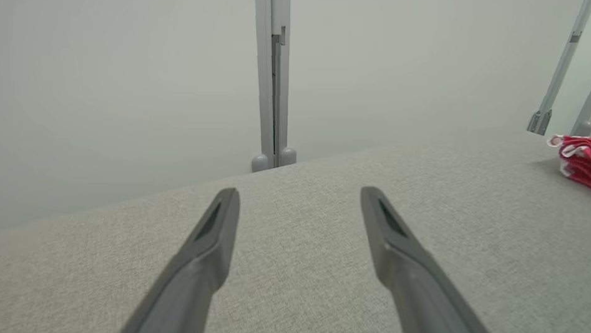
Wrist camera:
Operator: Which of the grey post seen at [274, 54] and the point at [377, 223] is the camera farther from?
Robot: the grey post seen at [274, 54]
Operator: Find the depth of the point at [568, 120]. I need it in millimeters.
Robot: 997 millimeters
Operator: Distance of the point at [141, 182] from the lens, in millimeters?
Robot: 617 millimeters
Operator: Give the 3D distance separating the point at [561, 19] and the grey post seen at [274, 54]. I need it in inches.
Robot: 36.1 inches
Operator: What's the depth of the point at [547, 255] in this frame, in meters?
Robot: 0.249 meters
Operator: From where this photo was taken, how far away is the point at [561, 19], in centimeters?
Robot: 87.8 centimeters
